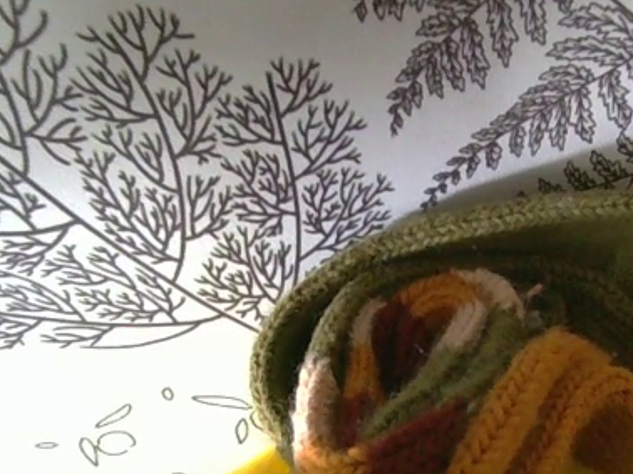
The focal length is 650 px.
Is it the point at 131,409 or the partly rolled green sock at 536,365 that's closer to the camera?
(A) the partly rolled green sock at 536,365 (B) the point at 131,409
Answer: A
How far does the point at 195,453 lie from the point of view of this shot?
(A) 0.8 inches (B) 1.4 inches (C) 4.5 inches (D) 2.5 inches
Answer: C
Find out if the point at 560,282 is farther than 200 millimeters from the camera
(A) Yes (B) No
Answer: B
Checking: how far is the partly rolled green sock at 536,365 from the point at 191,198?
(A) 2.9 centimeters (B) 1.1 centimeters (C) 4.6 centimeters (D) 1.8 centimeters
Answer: C
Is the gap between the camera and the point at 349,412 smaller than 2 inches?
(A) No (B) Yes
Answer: A
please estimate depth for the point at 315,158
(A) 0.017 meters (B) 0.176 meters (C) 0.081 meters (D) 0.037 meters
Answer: C
